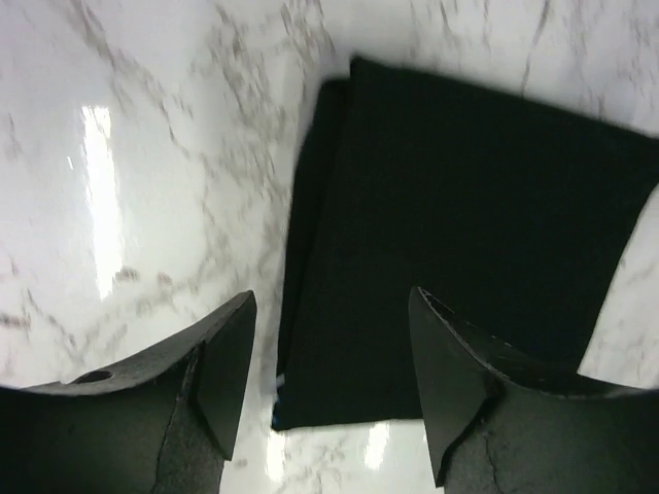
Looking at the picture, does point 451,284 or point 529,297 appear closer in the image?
point 451,284

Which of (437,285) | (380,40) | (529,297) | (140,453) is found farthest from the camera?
(529,297)

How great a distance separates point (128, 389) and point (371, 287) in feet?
0.71

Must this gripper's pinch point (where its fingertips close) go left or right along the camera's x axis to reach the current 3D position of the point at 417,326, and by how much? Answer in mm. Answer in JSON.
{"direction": "right", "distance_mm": 29}

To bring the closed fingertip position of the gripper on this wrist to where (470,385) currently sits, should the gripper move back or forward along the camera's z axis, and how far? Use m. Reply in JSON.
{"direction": "back", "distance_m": 0.068}

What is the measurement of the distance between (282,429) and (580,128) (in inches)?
11.41

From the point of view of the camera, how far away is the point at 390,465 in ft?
1.25

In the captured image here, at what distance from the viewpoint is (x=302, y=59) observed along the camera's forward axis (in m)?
0.21

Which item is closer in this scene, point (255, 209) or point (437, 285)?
point (255, 209)

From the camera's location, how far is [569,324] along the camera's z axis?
13.83 inches

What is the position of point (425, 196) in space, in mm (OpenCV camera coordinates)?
(56, -33, 250)

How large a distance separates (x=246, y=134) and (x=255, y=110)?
0.044 ft

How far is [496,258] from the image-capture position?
29.6cm

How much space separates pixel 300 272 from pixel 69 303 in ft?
0.43

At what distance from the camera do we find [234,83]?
208mm

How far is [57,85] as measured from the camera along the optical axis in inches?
7.26

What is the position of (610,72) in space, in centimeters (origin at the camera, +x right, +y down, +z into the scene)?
(19.3, -12.4, 28.0)

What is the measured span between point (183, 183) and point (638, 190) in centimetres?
32.6

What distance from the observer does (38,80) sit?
0.595 feet

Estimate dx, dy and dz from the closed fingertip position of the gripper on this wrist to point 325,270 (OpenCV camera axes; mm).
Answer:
(-4, -5, 107)

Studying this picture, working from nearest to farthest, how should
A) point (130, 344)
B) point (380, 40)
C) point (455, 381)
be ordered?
1. point (455, 381)
2. point (380, 40)
3. point (130, 344)

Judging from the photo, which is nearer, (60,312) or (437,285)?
(60,312)

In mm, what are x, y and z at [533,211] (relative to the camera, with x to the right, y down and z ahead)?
(141, -26, 285)

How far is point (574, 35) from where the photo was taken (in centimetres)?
25.9

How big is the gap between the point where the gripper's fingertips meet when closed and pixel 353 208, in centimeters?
10.5

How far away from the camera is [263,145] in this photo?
0.23 meters

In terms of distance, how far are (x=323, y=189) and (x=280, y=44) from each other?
81mm
